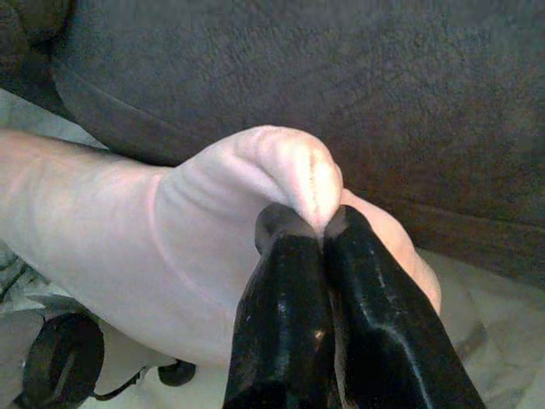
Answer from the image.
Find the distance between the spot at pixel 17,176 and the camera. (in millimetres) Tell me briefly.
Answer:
302 millimeters from the camera.
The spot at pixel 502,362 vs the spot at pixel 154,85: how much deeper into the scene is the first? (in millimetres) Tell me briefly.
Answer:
Around 327 millimeters, I think.
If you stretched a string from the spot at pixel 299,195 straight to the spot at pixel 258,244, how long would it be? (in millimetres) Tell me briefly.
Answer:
Straight line: 17 millimeters.
